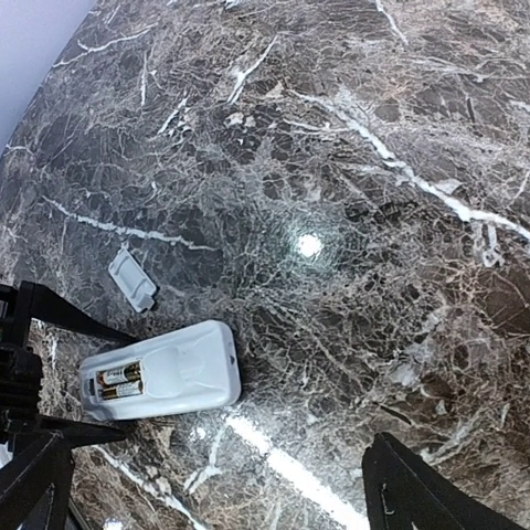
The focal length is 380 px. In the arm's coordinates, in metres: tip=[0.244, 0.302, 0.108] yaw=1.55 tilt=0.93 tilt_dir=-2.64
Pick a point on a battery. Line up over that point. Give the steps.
Battery: at (124, 374)
Spot straight below the gripper: (332, 422)
Offset right in the picture ≈ -0.129 m
Offset up in the picture ≈ 0.027 m
Picture right, in the arm's axes = (cos(yaw), sin(yaw)) = (cos(1.55), sin(1.55)) = (0.021, 1.000)
Picture up, in the arm's axes = (-sin(yaw), cos(yaw)) = (-1.000, 0.021)
Move = offset right × picture right + offset up × picture up = -0.129 × (0.021, 1.000) + 0.027 × (-1.000, 0.021) = (-0.030, -0.128) m
New position = tip + move = (0.244, 0.302) + (-0.030, -0.128) = (0.214, 0.174) m
Distance to move = √((-0.030)² + (-0.128)²) = 0.131 m
Lined up before the move (within 0.02 m)? 0.131 ≥ 0.02, so no
